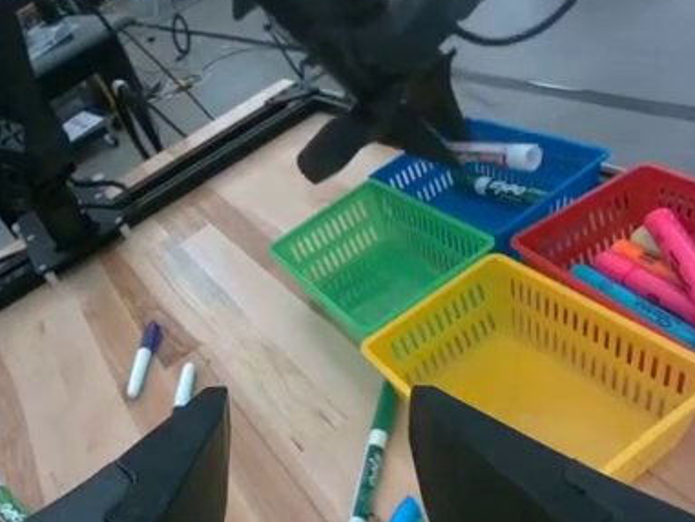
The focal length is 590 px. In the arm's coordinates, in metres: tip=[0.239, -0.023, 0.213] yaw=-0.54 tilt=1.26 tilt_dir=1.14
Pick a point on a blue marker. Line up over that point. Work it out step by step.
Blue marker: pixel (591, 276)
Spot straight below the gripper: below the picture
Offset right in the picture ≈ 0.145 m
Offset up in the picture ≈ 0.240 m
Picture right, in the arm's axes = (cos(yaw), sin(yaw)) = (cos(-0.54), sin(-0.54)) = (0.858, -0.514)
Picture up, in the arm's axes = (-sin(yaw), cos(yaw)) = (0.514, 0.858)
Move = offset right × picture right + offset up × picture up = 0.145 × (0.858, -0.514) + 0.240 × (0.514, 0.858) = (0.248, 0.131) m
Goal = tip + move = (0.239, -0.023) + (0.248, 0.131) = (0.487, 0.108) m
Length of the move = √(0.248² + 0.131²) = 0.280 m
Already lined up (within 0.02 m)? 0.280 ≥ 0.02, so no
